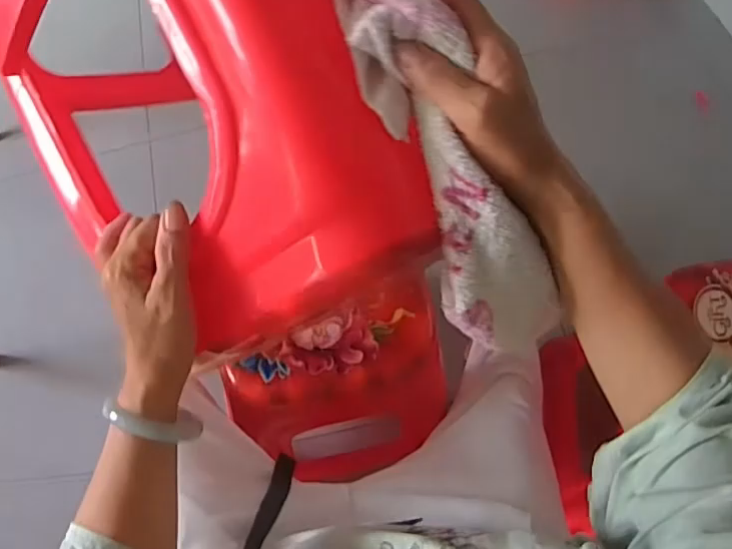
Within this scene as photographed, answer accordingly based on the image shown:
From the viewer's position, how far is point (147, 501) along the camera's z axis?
15.06 inches

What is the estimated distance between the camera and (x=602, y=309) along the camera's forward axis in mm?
365

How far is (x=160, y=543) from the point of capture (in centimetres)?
39.7

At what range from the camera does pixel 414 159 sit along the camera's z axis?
1.131 feet

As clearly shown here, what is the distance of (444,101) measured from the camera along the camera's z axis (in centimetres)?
32.6

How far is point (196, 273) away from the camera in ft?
1.241

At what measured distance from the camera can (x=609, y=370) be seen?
393mm

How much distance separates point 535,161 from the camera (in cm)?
33.6

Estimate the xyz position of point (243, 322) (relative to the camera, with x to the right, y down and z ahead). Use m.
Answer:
(-0.076, 0.031, 0.387)

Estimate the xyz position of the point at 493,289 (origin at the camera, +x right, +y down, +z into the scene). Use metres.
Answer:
(0.076, 0.010, 0.366)

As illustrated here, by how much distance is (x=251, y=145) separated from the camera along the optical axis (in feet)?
1.115

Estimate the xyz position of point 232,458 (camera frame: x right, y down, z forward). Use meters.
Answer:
(-0.139, 0.204, 0.653)
